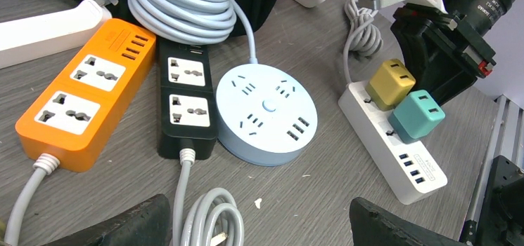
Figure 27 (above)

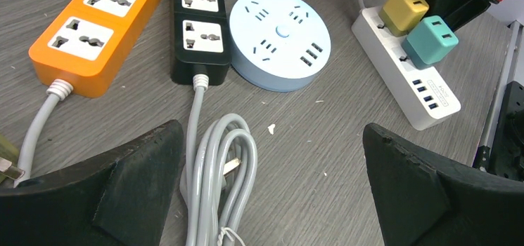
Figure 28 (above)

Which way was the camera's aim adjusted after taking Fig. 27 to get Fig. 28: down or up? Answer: down
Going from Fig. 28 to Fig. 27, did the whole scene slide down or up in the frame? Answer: down
